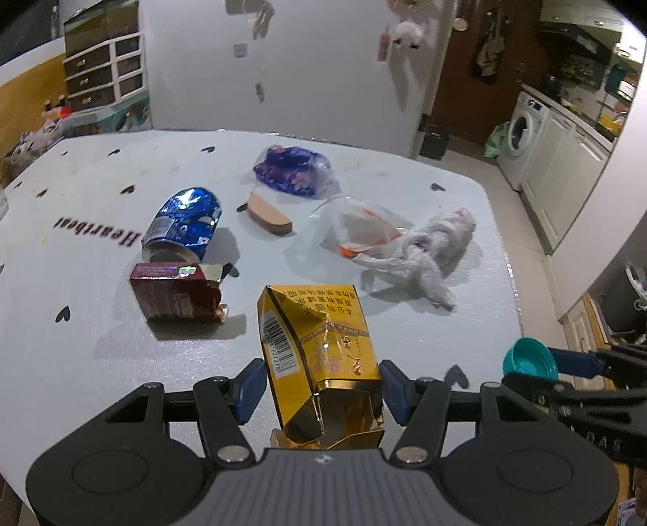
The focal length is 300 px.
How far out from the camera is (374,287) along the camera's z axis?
318 mm

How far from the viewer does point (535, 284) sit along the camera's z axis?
4.683ft

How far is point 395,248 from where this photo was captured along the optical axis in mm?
340

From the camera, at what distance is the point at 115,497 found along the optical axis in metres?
0.034

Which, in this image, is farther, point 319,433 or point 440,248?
point 440,248

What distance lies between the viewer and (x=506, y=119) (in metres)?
2.424

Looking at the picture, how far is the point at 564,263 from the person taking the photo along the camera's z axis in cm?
133.1

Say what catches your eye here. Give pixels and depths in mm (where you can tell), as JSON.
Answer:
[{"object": "white table", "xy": [80, 348], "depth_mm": 231}, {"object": "tan wedge", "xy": [268, 214], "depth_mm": 368}, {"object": "clear plastic bag", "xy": [355, 230]}, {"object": "washing machine", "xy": [522, 137], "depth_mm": 2003}, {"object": "blue wrapper", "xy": [292, 170], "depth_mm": 433}, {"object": "crushed blue can", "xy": [184, 222], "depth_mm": 290}]

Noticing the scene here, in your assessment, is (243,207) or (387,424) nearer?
(387,424)

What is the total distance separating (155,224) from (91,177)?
372 mm

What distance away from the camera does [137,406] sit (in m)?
0.074

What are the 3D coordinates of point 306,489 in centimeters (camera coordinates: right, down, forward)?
(-0.3, 4.3, 4.5)

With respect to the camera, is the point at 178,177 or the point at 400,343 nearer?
the point at 400,343

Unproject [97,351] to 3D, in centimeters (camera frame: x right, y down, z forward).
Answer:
(-22.9, 8.2, 23.2)

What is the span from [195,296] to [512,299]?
358 millimetres

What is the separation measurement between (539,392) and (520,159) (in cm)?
266.2

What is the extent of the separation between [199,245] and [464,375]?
0.949 feet

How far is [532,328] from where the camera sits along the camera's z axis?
121.0 cm
